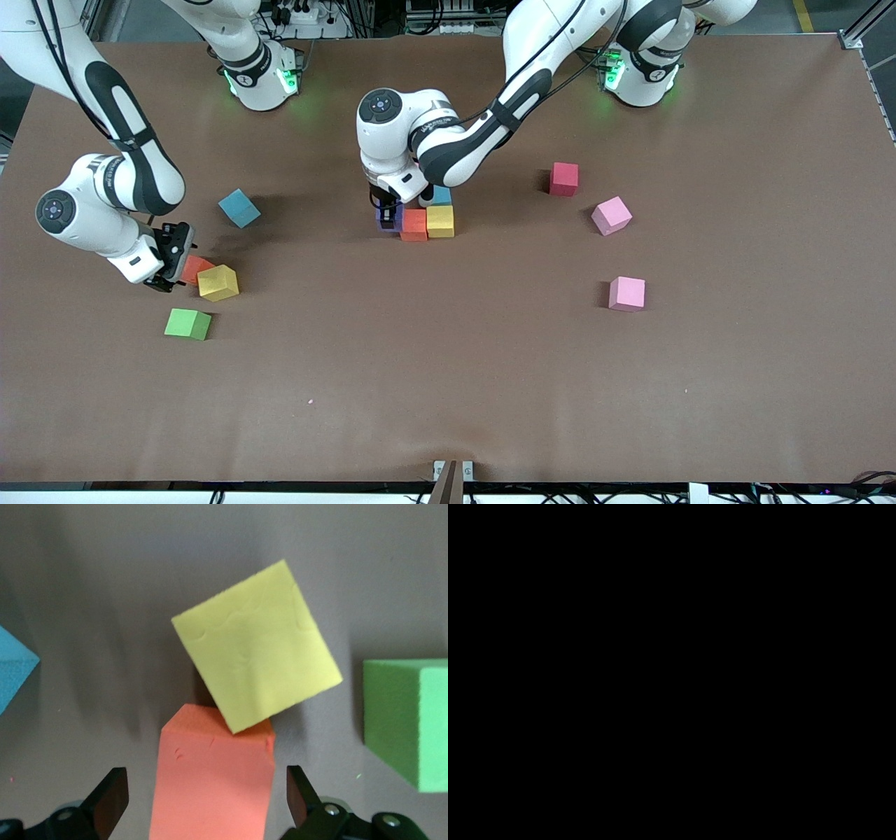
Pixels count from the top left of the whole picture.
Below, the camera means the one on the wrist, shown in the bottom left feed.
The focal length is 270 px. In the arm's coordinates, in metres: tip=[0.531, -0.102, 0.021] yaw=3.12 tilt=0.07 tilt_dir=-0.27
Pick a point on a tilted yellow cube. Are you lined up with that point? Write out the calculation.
Tilted yellow cube: pixel (256, 646)
Where the gripper would land: (207, 771)
Offset right in the picture: about 0.028 m
Offset up in the picture: about 0.076 m
Picture right, in the arm's axes = (cos(yaw), sin(yaw)) = (cos(3.12), sin(3.12)) = (-1.000, 0.022)
Picture up, in the arm's axes = (-sin(yaw), cos(yaw)) = (-0.022, -1.000)
Move = offset right * picture right + offset up * picture up = 0.028 * (-1.000, 0.022) + 0.076 * (-0.022, -1.000) = (-0.030, -0.075) m
Goal = tip + move = (0.531, -0.102) + (-0.030, -0.075) = (0.501, -0.177) m
Distance to move = sqrt((-0.030)^2 + (-0.075)^2) = 0.081 m
Lined up (within 0.02 m)? 0.081 >= 0.02, so no
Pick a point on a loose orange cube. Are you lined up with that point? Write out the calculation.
Loose orange cube: pixel (212, 780)
Where the gripper would land: (207, 771)
Offset right in the picture: about 0.007 m
Offset up in the picture: about 0.012 m, after correcting for the viewing angle (in raw pixels, the point is below the landing spot)
Picture right, in the arm's axes = (cos(yaw), sin(yaw)) = (cos(3.12), sin(3.12)) = (-1.000, 0.022)
Picture up, in the arm's axes = (-sin(yaw), cos(yaw)) = (-0.022, -1.000)
Move = offset right * picture right + offset up * picture up = 0.007 * (-1.000, 0.022) + 0.012 * (-0.022, -1.000) = (-0.007, -0.012) m
Goal = tip + move = (0.531, -0.102) + (-0.007, -0.012) = (0.524, -0.114) m
Distance to move = sqrt((-0.007)^2 + (-0.012)^2) = 0.014 m
Lined up (within 0.02 m)? 0.014 < 0.02, so yes
